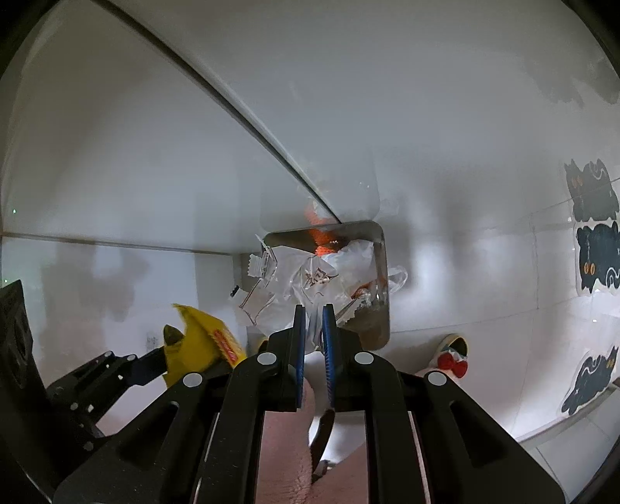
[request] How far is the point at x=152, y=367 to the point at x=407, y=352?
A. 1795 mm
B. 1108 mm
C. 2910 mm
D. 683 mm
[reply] D
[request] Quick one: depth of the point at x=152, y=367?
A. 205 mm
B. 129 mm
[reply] B
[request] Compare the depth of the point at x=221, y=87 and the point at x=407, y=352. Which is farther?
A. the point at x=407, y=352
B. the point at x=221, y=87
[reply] A
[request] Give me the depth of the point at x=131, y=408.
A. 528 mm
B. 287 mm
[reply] B
